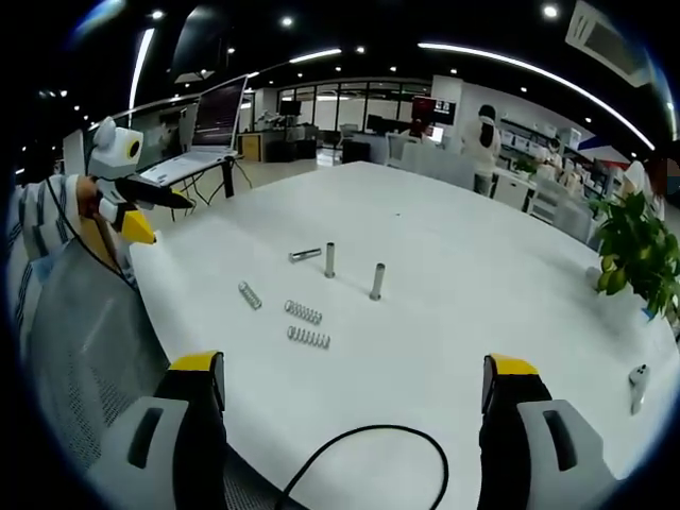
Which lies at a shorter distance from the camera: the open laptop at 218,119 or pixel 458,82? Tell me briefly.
It looks like the open laptop at 218,119 is nearer.
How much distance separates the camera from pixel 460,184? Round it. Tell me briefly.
The camera is 113 centimetres from pixel 460,184.
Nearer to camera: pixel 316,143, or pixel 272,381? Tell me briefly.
Pixel 272,381 is nearer.
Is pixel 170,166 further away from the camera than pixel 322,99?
nope
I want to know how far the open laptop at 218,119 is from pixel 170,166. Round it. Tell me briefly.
roughly 21 centimetres
